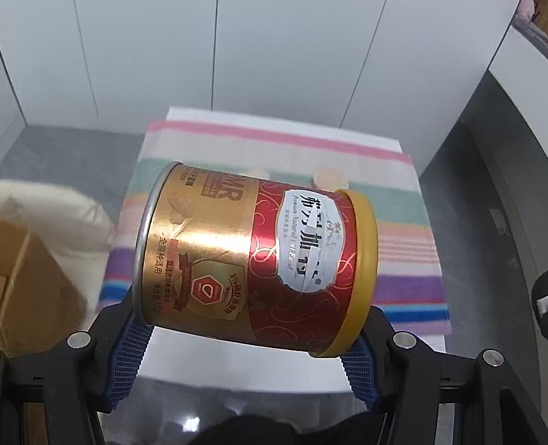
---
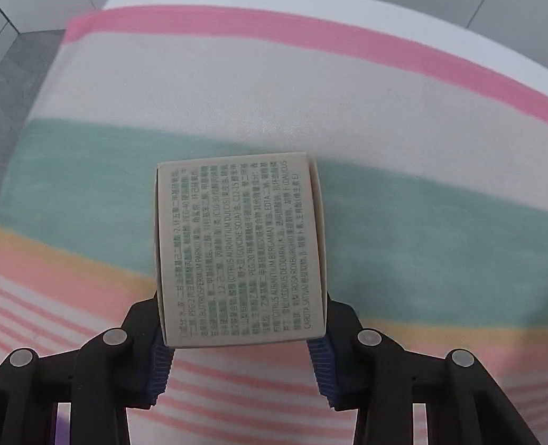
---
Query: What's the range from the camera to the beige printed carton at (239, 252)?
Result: 3.3 inches
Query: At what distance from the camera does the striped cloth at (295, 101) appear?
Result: 7.3 inches
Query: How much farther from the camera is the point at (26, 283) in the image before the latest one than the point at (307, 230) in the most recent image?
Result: 7.1 inches
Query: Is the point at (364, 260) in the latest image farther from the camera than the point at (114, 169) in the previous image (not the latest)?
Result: no
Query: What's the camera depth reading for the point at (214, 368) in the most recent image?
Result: 6.1 inches
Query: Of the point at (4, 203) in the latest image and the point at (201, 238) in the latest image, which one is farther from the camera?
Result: the point at (4, 203) in the latest image
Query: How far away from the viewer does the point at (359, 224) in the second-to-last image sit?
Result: 3.3 inches
